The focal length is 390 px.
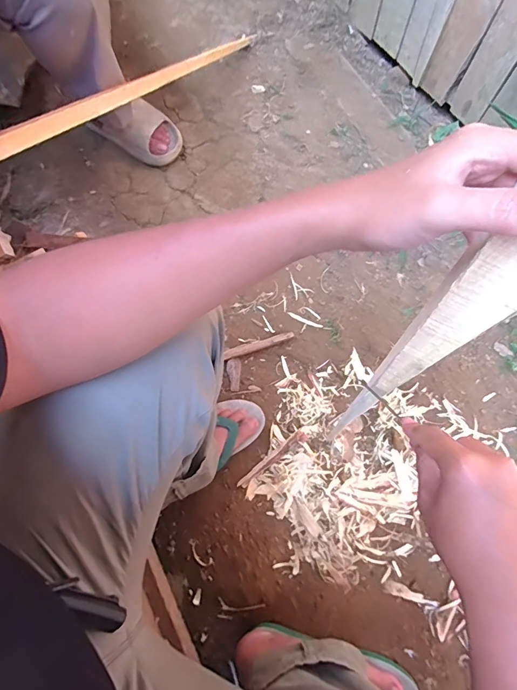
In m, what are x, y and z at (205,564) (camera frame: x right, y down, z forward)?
(-0.091, 0.380, 0.682)

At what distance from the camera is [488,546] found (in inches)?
10.20

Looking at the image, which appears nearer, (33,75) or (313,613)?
(313,613)

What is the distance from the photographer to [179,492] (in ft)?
2.019

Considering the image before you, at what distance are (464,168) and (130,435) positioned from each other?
318 mm

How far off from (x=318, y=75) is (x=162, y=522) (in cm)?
108.9

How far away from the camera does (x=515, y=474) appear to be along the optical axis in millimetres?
268

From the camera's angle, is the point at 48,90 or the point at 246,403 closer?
the point at 246,403

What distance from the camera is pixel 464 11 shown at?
2.592 ft

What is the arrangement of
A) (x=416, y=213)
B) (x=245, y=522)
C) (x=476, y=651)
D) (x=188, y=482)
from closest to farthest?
1. (x=416, y=213)
2. (x=476, y=651)
3. (x=188, y=482)
4. (x=245, y=522)

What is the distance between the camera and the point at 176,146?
2.984 feet

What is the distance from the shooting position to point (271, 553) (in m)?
0.672

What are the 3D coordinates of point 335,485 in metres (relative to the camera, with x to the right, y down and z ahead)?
(0.135, 0.245, 0.688)

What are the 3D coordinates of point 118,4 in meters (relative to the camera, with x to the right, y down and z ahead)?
(-0.357, -0.868, 1.003)

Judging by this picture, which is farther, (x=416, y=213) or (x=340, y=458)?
(x=340, y=458)

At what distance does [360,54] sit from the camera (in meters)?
1.028

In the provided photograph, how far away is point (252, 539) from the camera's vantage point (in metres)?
0.683

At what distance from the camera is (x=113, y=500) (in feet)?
1.190

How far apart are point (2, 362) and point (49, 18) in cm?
56.6

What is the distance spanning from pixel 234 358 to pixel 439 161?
24.54 inches

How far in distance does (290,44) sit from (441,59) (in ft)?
1.274

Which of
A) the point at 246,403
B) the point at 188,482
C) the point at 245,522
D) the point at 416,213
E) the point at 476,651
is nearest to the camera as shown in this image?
the point at 416,213

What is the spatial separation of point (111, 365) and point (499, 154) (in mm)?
284
